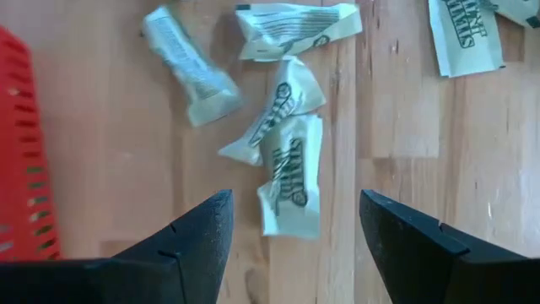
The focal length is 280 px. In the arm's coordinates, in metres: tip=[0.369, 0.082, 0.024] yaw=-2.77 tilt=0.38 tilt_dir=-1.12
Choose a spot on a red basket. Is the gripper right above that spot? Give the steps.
Red basket: pixel (29, 236)
Where the gripper would land: (297, 191)
Gap right in the image ≈ -0.116 m
Gap up in the image ≈ -0.018 m
Image right, in the arm's axes = (cos(yaw), sin(yaw)) = (cos(-2.77), sin(-2.77)) = (-0.932, -0.363)
Image up, in the arm's axes = (-sin(yaw), cos(yaw)) = (0.363, -0.932)
Move = gap right × image right + gap up × image up = -0.116 × (-0.932, -0.363) + (-0.018) × (0.363, -0.932) = (0.102, 0.059) m
Goal = tip + move = (0.369, 0.082) + (0.102, 0.059) = (0.471, 0.141) m
Distance to move = √(0.102² + 0.059²) = 0.118 m
Lined up (within 0.02 m)? 0.118 ≥ 0.02, so no
